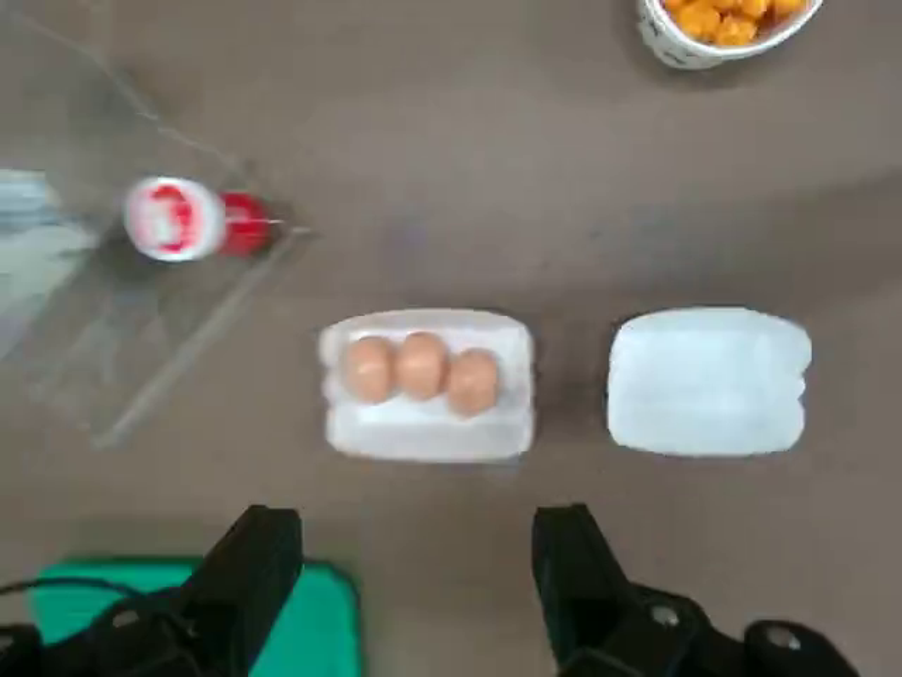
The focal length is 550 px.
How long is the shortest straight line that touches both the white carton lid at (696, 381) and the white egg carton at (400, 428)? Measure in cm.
5.9
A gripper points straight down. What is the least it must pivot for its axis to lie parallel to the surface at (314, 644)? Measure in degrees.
85
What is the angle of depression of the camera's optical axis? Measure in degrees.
77
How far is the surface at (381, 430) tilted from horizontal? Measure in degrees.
24
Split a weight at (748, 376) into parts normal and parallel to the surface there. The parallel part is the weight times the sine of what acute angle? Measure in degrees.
8
